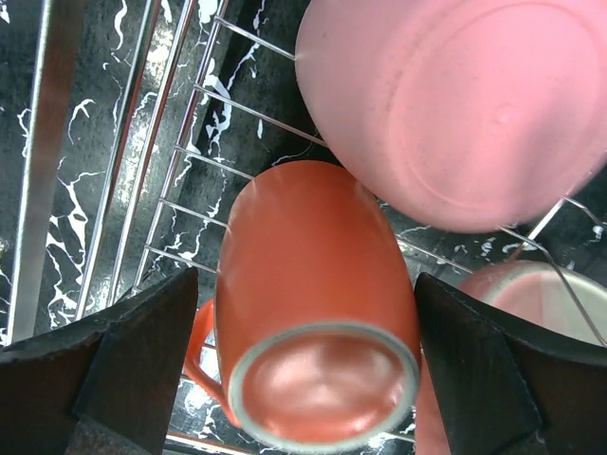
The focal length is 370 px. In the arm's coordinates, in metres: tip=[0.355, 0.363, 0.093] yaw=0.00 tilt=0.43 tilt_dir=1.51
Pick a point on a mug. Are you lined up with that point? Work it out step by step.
Mug: pixel (313, 310)
Spot straight below the gripper: (302, 279)
Offset right in the image ≈ 0.003 m
Offset up in the image ≈ 0.017 m, ignoring height (the point only appears below the landing spot because of the viewpoint)
Image right, in the arm's axes = (cos(yaw), sin(yaw)) = (cos(0.00), sin(0.00)) = (1.000, 0.000)
Image up, in the arm's axes = (-sin(yaw), cos(yaw)) = (0.000, 1.000)
Move = offset right × image right + offset up × image up = 0.003 × (1.000, 0.000) + 0.017 × (0.000, 1.000) = (0.003, 0.017) m
Goal = tip + move = (0.355, 0.363) + (0.003, 0.017) = (0.358, 0.380) m
Distance to move = √(0.003² + 0.017²) = 0.017 m
Lined up (within 0.02 m)? 0.017 < 0.02, so yes
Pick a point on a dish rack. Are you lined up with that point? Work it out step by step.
Dish rack: pixel (150, 14)
Spot straight below the gripper: (302, 279)
Offset right in the image ≈ -0.068 m
Offset up in the image ≈ 0.100 m
Image right, in the arm's axes = (cos(yaw), sin(yaw)) = (cos(0.00), sin(0.00)) = (1.000, 0.000)
Image up, in the arm's axes = (-sin(yaw), cos(yaw)) = (0.000, 1.000)
Move = offset right × image right + offset up × image up = -0.068 × (1.000, 0.000) + 0.100 × (0.000, 1.000) = (-0.068, 0.100) m
Goal = tip + move = (0.355, 0.363) + (-0.068, 0.100) = (0.287, 0.463) m
Distance to move = √((-0.068)² + 0.100²) = 0.121 m
Lined up (within 0.02 m)? 0.121 ≥ 0.02, so no
